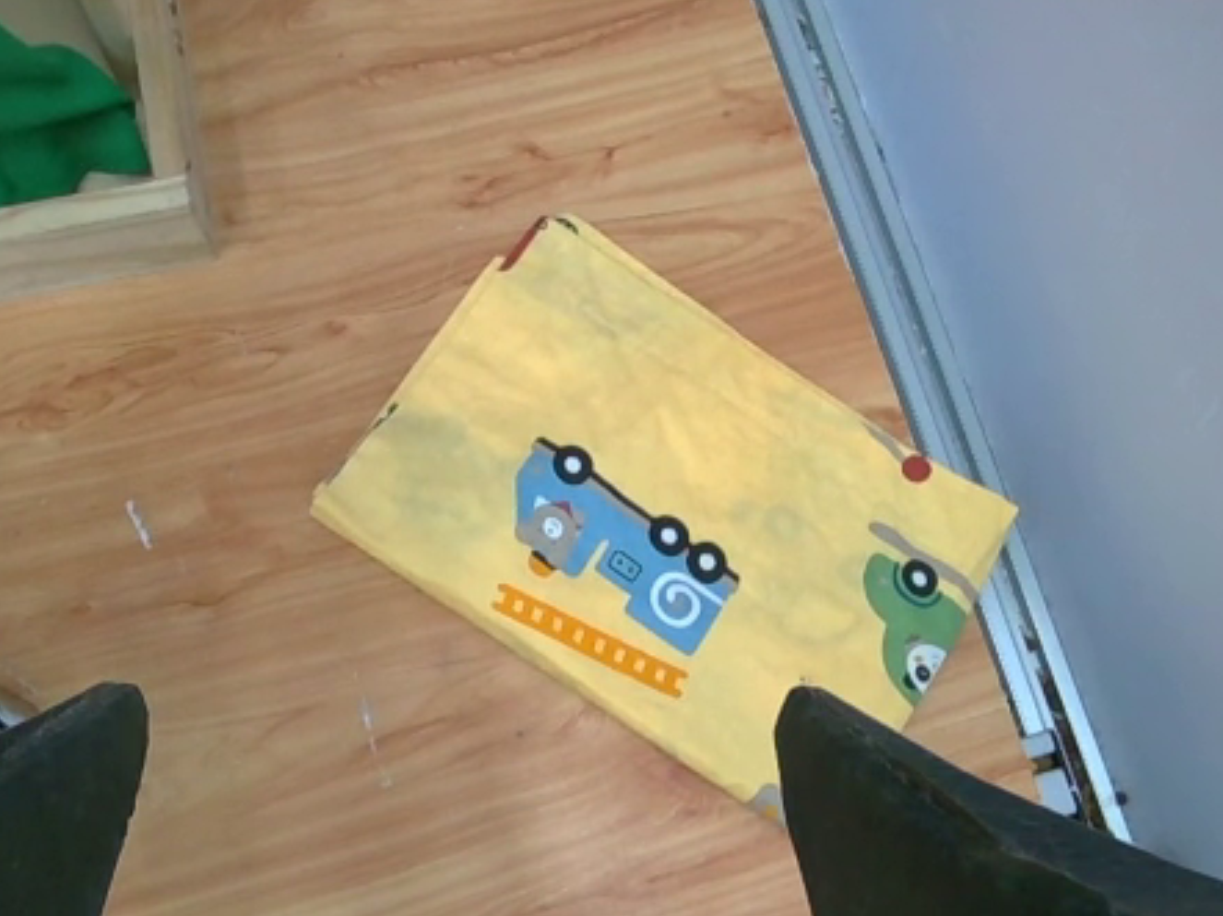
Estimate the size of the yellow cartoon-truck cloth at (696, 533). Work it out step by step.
True span ≈ 28.2 cm
Opposite edges: (425, 354), (926, 685)
Span in pixels = sqrt((926 - 425)^2 + (685 - 354)^2) = 600 px
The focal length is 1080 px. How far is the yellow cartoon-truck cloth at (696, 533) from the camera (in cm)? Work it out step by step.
Distance from the camera = focal length * true span / span in pixels = 1080 * 28.2 / 600 = 50.8 cm
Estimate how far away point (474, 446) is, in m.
0.51
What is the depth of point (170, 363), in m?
0.53
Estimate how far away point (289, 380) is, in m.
0.53
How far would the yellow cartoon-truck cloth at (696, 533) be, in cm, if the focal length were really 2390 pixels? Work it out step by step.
Distance from the camera = focal length * true span / span in pixels = 2390 * 28.2 / 600 = 112.3 cm
